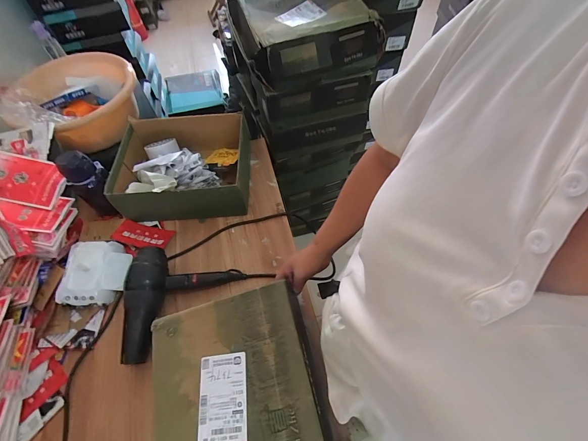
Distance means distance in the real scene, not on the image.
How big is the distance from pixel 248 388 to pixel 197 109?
152.7cm

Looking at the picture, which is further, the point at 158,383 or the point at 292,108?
the point at 292,108

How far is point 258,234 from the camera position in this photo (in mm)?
756

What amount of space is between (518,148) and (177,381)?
1.755ft

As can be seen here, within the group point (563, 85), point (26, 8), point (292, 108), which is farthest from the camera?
point (26, 8)

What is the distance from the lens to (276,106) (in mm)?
855

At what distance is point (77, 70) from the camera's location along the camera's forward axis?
1076mm

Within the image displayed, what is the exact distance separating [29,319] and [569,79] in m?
0.90

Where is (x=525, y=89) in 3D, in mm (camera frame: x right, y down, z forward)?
(147, -83, 187)

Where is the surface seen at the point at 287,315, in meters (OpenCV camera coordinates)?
(-0.011, 0.160, 0.494)

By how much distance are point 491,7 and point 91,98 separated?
1.23 metres

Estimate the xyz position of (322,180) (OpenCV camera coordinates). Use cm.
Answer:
(12.1, -17.0, 124.4)

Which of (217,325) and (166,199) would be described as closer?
(217,325)

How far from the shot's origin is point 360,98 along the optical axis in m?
0.91

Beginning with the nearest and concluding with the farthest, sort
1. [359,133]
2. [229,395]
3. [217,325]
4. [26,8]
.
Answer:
[229,395]
[217,325]
[359,133]
[26,8]

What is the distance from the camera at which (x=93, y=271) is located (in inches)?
25.78

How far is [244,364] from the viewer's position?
0.47 meters

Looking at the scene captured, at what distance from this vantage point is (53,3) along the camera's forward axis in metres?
1.31

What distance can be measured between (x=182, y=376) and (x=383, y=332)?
1.234 feet

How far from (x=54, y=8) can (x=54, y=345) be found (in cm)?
154.2

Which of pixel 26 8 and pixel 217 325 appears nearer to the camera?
pixel 217 325

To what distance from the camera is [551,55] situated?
178 mm

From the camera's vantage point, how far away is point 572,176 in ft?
0.48
